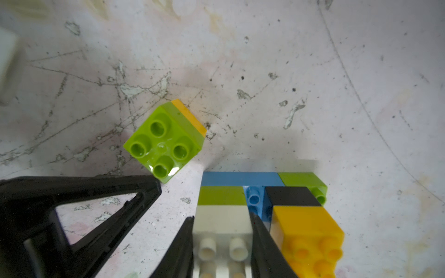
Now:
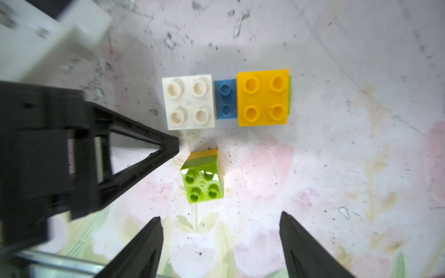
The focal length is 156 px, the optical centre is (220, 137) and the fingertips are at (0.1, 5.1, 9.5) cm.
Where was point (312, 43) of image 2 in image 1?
[371, 135]
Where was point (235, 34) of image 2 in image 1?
[285, 125]
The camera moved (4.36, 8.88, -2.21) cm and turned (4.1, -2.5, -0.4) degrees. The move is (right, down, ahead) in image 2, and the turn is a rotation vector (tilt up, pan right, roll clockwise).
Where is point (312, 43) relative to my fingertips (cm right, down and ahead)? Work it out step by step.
In image 1: (371, 135)
Lens distortion: small
Corrected for the turn = (371, 135) rotated by (-4.1, 2.5, 0.4) degrees = (385, 147)
Shift in y = 147 - 43 = 104 px
Pixels from centre = 147 - 137 = 10 px
Depth = (focal length × move down - pixels from centre × move ahead) / shift = (156 × 8.88 - 10 × (-2.21)) / 104 = (1385.28 - (-22.1)) / 104 = 1407.38 / 104 = 13.5 cm
Right of the camera ≈ 8.0 cm
Down from the camera ≈ -7.5 cm
Offset = (right, down, depth) - fingertips = (8.0, -7.5, 13.5) - (0.1, 5.1, 9.5) = (7.9, -12.6, 4.0) cm
Would closing now pinch that exact spot? no
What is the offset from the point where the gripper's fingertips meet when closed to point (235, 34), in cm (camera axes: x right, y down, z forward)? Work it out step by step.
In image 1: (285, 125)
Lens distortion: small
Corrected for the turn = (285, 125) rotated by (-4.1, 2.5, 0.4) degrees = (293, 137)
Shift in y = 137 - 34 = 103 px
Pixels from centre = 137 - 137 = 0 px
Depth = (focal length × move down - pixels from centre × move ahead) / shift = (156 × 8.88 - 0 × (-2.21)) / 103 = (1385.28 - 0) / 103 = 1385.28 / 103 = 13.4 cm
Right of the camera ≈ 1.3 cm
Down from the camera ≈ -8.2 cm
Offset = (right, down, depth) - fingertips = (1.3, -8.2, 13.4) - (0.1, 5.1, 9.5) = (1.2, -13.3, 3.9) cm
Would closing now pinch that exact spot? no
